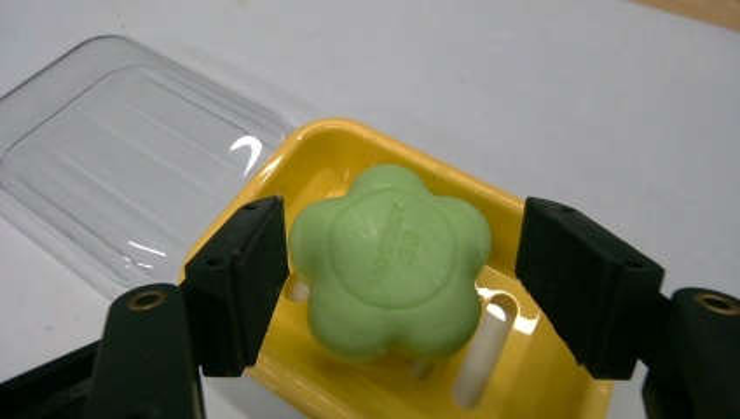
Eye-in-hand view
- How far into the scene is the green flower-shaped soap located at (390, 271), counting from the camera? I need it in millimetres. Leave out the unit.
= 108
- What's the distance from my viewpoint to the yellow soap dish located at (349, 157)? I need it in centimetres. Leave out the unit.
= 15.3
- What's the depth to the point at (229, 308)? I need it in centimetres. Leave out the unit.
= 6.7
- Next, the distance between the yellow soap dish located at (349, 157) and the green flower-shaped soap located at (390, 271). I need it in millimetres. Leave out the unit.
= 60
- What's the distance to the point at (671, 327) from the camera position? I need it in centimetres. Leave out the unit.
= 6.2
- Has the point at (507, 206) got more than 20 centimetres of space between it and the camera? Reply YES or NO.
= NO.
